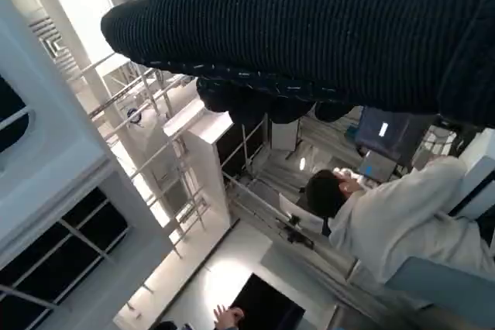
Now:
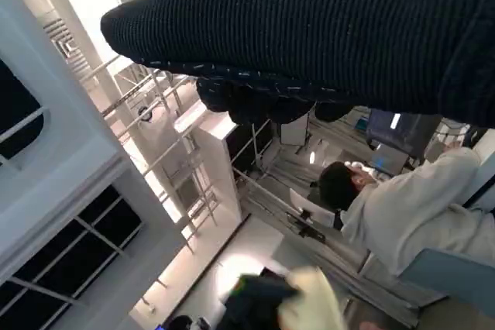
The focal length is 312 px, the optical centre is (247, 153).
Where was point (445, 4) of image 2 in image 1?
on the gripper
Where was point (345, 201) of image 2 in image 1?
[333, 208]
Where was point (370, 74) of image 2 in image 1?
on the gripper
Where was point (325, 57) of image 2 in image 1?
on the gripper
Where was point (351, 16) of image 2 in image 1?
on the gripper
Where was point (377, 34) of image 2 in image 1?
on the gripper
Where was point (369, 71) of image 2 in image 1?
on the gripper
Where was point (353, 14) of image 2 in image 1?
on the gripper
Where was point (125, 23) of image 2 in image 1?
on the gripper
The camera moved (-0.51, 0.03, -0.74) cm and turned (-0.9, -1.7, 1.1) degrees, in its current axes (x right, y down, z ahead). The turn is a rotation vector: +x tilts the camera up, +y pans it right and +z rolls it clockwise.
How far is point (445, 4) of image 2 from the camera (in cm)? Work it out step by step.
Same point in image 1: it moves with the camera, so can't triangulate
Depth ≈ 5.4 cm
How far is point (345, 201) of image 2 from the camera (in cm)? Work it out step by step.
Same point in image 1: (333, 208)
Lens distortion: small
Corrected for the turn = (333, 208) rotated by (0.9, 1.7, -1.1) degrees = (344, 202)
Disparity in x = 344 - 345 = -1 px, too small to triangulate
Depth ≈ 129.0 cm
